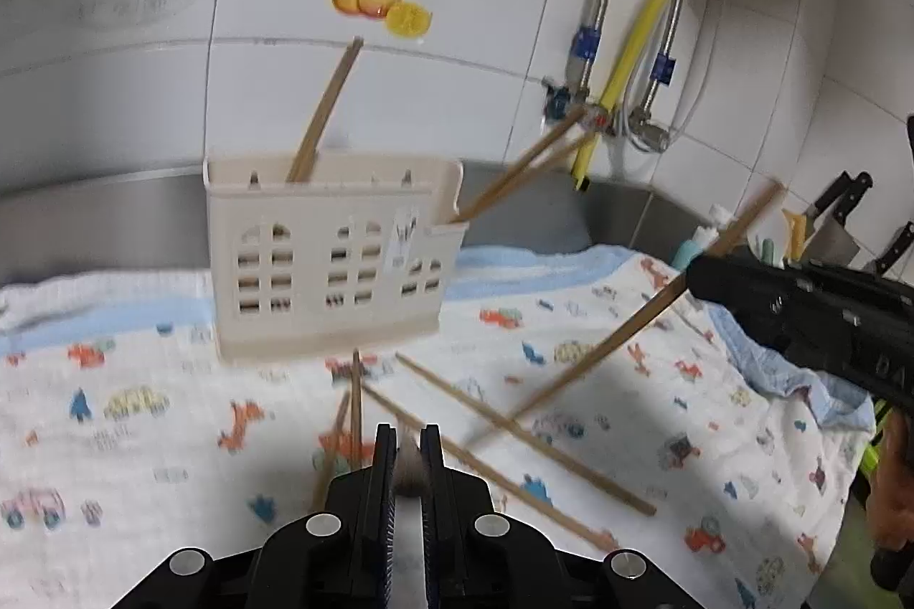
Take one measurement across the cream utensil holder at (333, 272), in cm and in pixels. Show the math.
Real span ≈ 15.5 cm
Edges: (332, 152), (343, 352)
Apparent span = √((343 − 332)² + (352 − 152)²) = 200 px
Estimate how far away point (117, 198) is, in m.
0.298
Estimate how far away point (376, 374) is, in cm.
33.8
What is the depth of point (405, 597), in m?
0.207
